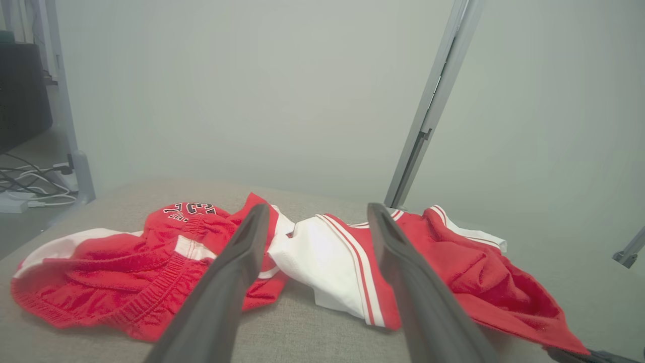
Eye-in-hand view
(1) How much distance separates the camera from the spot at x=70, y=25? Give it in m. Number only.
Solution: 0.538
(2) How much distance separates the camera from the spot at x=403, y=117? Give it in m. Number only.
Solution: 0.679
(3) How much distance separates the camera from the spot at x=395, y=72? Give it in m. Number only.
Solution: 0.629
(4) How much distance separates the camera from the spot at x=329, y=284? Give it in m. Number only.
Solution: 0.228
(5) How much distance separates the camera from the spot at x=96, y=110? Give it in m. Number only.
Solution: 0.630
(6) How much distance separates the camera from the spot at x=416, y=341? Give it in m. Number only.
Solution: 0.062
